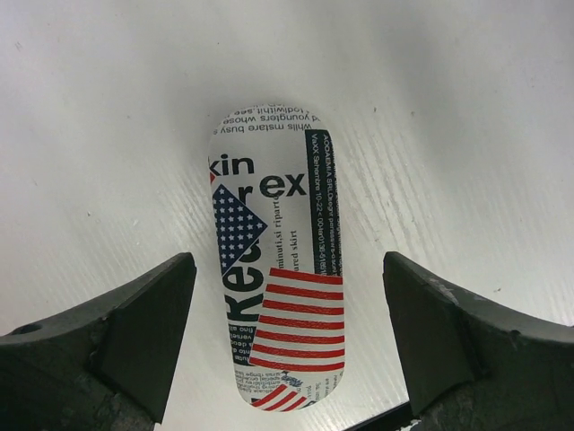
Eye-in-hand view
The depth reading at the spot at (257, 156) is fifteen centimetres.
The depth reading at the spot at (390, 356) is twenty-one centimetres.
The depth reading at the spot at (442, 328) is nine centimetres.
